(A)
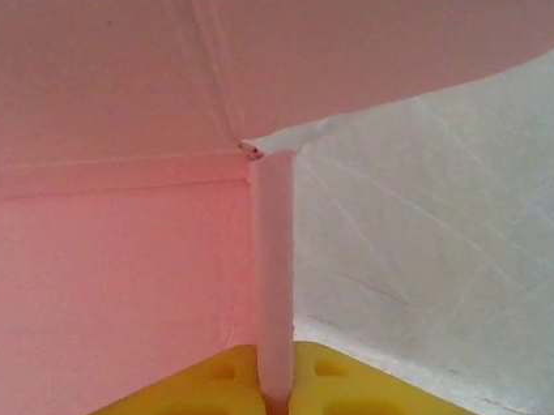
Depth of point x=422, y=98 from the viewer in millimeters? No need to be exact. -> approximately 140 millimeters
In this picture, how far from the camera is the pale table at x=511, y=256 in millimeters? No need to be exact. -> approximately 139 millimeters
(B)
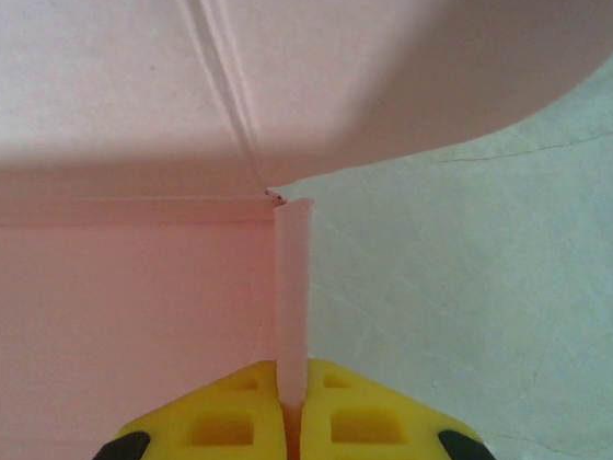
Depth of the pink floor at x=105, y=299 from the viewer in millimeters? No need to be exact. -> approximately 118 millimeters
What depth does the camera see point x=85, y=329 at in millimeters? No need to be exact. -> approximately 119 millimeters
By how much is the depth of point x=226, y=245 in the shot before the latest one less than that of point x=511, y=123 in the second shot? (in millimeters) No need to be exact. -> 26 millimeters
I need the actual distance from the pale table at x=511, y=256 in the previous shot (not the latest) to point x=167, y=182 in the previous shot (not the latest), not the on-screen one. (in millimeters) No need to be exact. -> approximately 93 millimeters
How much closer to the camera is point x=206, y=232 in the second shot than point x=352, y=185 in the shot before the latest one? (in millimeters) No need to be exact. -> 37 millimeters
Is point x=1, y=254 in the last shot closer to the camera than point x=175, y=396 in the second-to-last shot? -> no
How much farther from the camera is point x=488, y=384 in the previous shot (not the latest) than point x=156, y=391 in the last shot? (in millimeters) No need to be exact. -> 27 millimeters
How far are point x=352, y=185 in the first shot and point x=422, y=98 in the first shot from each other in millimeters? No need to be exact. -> approximately 32 millimeters
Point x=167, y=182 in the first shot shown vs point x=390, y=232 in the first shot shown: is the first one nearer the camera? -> yes
